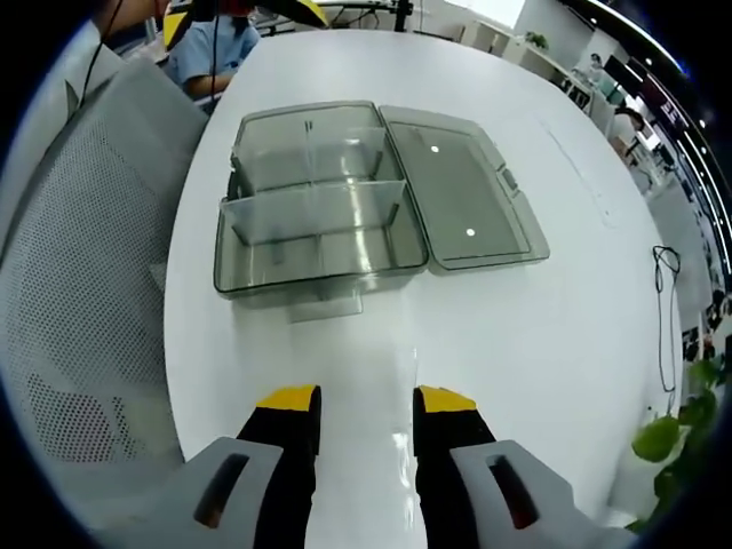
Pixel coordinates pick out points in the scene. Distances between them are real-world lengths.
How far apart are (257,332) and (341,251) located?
0.268 ft

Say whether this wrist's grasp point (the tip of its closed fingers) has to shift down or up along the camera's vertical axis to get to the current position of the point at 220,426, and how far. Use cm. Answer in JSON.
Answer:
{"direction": "down", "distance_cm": 4.0}

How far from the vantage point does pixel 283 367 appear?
14.3cm

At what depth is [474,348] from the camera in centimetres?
15.9

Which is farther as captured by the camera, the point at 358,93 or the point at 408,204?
the point at 358,93

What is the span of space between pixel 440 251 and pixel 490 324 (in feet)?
0.240

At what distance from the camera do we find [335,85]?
10.20 inches

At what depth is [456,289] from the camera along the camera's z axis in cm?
17.3

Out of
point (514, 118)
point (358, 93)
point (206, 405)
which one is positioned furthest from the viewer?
point (514, 118)

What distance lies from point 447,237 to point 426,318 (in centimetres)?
5.8

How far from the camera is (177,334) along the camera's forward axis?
13.9cm

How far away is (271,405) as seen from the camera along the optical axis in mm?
79

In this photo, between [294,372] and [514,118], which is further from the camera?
[514,118]

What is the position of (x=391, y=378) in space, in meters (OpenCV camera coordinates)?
(0.016, 0.064, 0.148)

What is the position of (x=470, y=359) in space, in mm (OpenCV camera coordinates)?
(75, 57, 156)

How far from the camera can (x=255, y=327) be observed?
0.150 metres

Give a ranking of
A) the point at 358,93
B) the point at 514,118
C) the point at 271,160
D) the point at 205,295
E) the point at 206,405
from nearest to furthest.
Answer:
the point at 206,405
the point at 205,295
the point at 271,160
the point at 358,93
the point at 514,118

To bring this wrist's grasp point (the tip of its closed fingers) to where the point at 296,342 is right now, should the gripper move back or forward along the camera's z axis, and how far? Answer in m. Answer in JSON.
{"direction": "forward", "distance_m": 0.024}

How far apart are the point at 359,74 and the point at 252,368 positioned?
16.09 inches

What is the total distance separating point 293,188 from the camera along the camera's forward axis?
7.40 inches

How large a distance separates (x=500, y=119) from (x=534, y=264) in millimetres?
260

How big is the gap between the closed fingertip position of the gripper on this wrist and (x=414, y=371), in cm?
3.8

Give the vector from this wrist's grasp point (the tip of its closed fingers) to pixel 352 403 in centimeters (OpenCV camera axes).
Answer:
(-1.3, 1.7, 1.5)

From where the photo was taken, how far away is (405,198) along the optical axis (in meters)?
0.146

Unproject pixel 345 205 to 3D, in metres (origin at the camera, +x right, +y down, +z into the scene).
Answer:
(-0.013, -0.048, 0.151)

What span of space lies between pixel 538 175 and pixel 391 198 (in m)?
0.243
